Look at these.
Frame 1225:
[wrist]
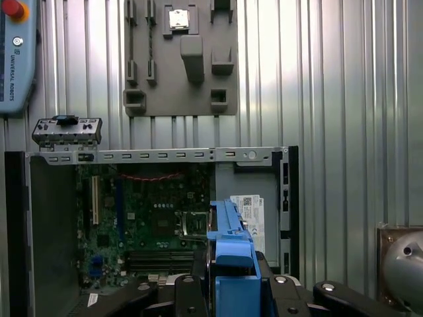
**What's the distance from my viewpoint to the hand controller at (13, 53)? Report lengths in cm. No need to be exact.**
Looks like 45 centimetres.

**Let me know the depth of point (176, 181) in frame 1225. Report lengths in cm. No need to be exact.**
Point (176, 181) in frame 1225 sits about 47 centimetres away.

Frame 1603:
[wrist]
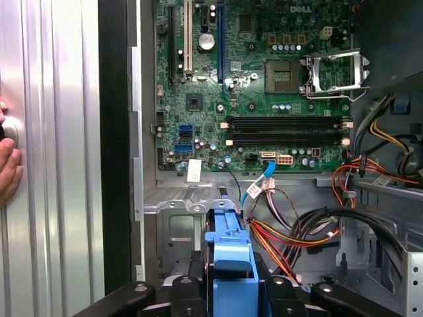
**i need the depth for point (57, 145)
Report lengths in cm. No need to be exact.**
That's 35 centimetres.

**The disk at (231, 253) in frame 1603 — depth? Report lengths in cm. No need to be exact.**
I'd estimate 12 centimetres.

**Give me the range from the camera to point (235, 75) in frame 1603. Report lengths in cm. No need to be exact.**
The camera is 32 centimetres from point (235, 75) in frame 1603.

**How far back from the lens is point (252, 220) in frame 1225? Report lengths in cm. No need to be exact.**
Close to 33 centimetres.

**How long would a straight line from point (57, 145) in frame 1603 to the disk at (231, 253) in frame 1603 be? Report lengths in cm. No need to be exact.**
The distance is about 32 centimetres.

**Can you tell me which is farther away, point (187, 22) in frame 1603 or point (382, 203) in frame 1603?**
point (187, 22) in frame 1603

